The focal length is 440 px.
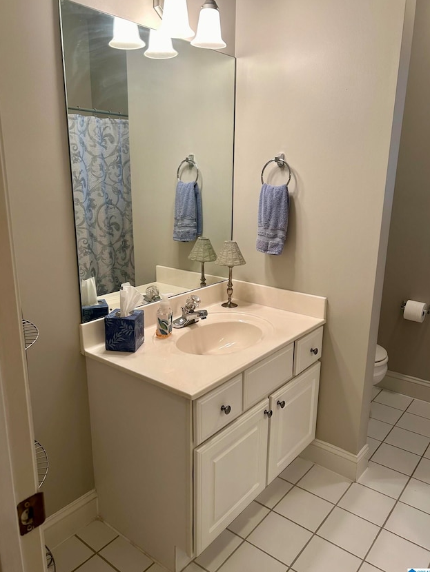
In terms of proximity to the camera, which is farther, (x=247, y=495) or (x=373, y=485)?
(x=373, y=485)

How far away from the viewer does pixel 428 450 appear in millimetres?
2391

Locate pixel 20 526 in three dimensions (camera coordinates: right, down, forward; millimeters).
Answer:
(-304, 376, 696)

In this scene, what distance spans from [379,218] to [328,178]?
292 millimetres

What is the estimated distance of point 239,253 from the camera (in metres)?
2.17

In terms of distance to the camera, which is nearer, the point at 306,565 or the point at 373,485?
the point at 306,565

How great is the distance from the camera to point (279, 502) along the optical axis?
6.62 ft

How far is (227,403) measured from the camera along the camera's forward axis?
155 centimetres

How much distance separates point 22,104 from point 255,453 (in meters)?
1.50

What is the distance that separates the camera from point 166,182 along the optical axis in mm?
2043

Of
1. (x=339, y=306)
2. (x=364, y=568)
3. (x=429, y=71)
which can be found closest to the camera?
(x=364, y=568)

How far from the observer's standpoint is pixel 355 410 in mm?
2105

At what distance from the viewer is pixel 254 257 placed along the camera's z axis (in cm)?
228

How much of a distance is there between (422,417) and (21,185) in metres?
2.53

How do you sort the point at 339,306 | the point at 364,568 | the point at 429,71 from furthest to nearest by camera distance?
the point at 429,71
the point at 339,306
the point at 364,568

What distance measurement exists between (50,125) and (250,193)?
103 centimetres

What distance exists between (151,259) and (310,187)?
0.79 metres

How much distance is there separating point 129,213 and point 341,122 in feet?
3.20

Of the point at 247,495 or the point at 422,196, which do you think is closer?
the point at 247,495

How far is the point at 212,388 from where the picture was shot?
145 centimetres

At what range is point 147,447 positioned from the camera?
1599mm

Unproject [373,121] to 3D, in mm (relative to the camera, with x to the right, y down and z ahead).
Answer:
(641, -667, 1798)

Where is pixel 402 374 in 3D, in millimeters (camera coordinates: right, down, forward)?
(1249, 590, 2948)
